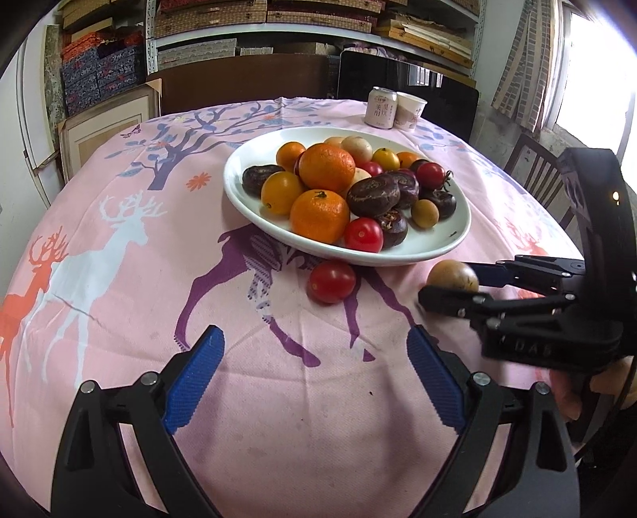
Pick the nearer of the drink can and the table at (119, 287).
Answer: The table
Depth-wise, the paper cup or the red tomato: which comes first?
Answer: The red tomato
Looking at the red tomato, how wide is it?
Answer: Approximately 3.2 centimetres
